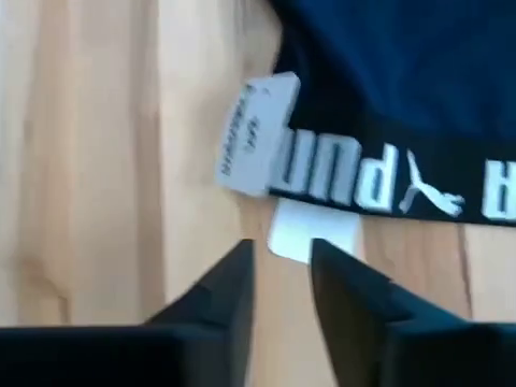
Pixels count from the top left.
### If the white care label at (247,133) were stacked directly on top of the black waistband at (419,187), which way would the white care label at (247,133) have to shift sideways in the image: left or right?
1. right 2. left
1

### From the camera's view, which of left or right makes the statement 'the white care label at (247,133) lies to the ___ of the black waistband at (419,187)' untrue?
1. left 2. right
2

